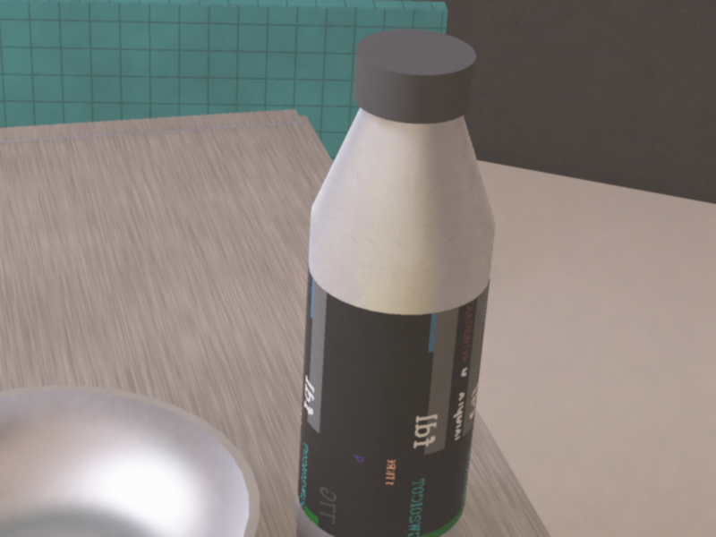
How far from the camera would you say the bottle at (396, 301) is?
=> ~40.7 centimeters
Judge whether pixel (57, 499) lies more than 90 centimeters away from the camera.
=> no
I need to know: is pixel (430, 282) nearer the camera than pixel (201, 210) is?
=> yes
